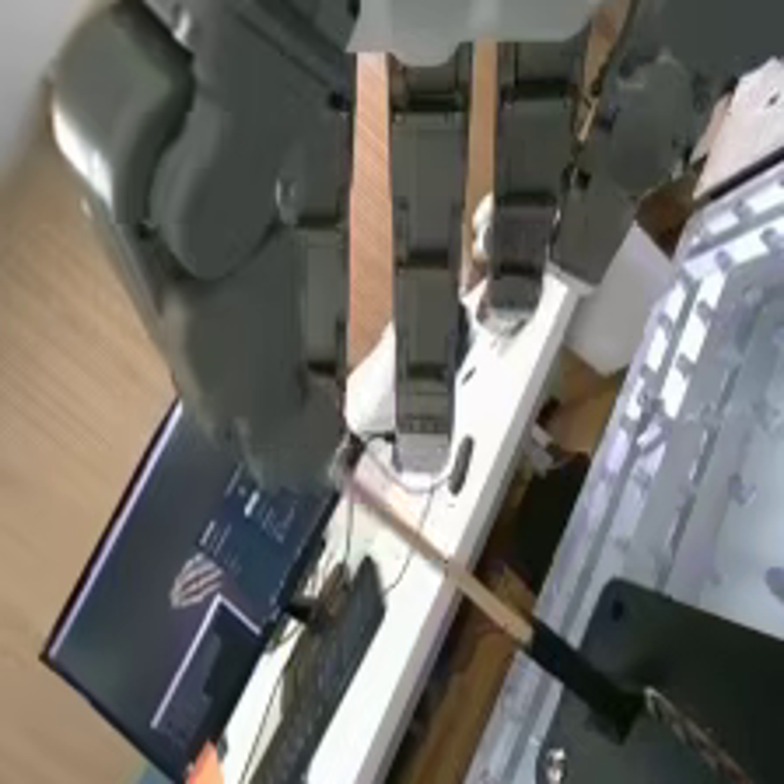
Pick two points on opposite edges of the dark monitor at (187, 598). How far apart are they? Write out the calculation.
Physical span ≈ 33.2 cm
Edge pixels: (95, 550), (268, 641)
Span in the image = √((268 - 95)² + (641 - 550)²) = 195 px
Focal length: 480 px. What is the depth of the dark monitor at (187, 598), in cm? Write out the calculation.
Distance = focal length × physical span / span in the image = 480 × 33.2 / 195 = 81.7 cm
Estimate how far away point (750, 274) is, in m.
0.227
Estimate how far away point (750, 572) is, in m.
0.165
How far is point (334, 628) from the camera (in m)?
0.758
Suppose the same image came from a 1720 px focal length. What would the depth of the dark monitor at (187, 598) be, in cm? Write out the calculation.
Distance = focal length × physical span / span in the image = 1720 × 33.2 / 195 = 292.8 cm
